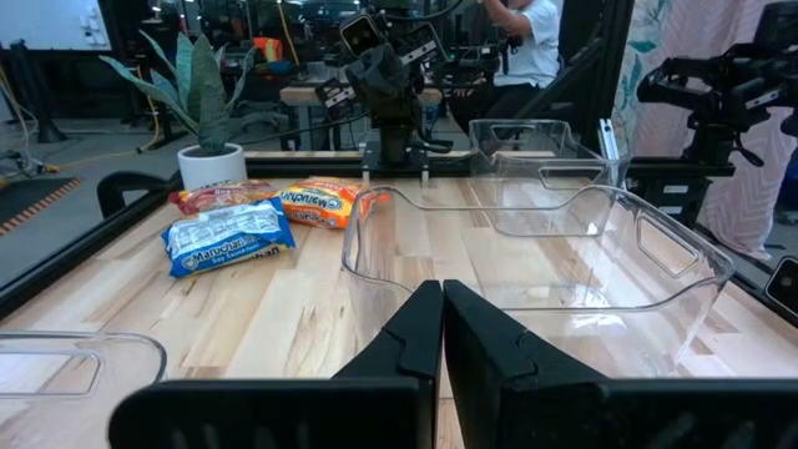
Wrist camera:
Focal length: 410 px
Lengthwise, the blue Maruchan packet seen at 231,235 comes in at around 5 inches.
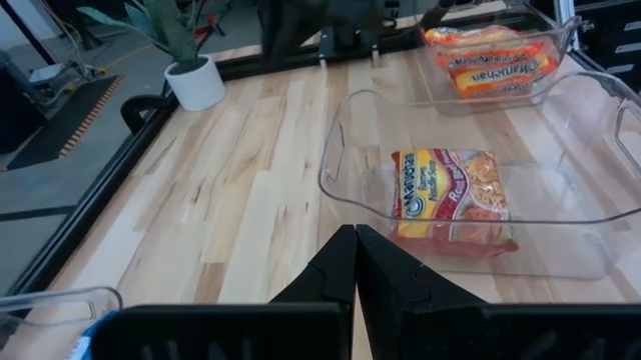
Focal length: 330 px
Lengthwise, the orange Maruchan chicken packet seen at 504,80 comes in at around 5 inches.
